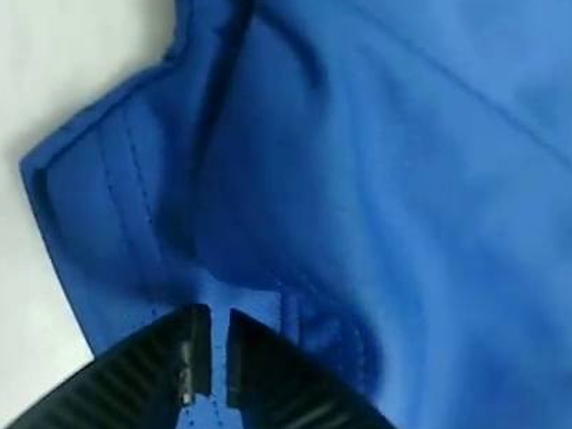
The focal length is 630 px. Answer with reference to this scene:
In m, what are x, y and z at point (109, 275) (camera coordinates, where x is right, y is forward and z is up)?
(-0.036, 0.127, -0.012)

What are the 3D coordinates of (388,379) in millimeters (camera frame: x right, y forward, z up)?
(21, 127, -33)

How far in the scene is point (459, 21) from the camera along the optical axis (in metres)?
0.119

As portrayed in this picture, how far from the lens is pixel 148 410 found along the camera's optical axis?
0.097 m

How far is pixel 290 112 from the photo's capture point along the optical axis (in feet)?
0.362

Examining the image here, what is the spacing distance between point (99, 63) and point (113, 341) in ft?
0.188

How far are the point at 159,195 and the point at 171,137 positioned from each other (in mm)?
12

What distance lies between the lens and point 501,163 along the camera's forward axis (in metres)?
0.127

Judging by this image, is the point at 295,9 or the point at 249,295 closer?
the point at 295,9

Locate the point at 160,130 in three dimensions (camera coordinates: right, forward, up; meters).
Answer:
(-0.024, 0.120, 0.016)

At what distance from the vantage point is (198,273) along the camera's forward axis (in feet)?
0.419

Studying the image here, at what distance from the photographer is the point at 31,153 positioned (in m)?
0.120

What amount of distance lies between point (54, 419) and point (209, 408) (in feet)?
0.165

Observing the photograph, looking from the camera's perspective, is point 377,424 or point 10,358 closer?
point 377,424

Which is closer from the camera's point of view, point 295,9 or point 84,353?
point 295,9

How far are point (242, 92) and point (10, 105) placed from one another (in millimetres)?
46

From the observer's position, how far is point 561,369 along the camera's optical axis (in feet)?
0.453

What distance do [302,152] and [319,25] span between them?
21 mm

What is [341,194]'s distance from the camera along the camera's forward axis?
0.370 feet

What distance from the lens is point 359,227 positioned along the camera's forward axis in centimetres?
11.6
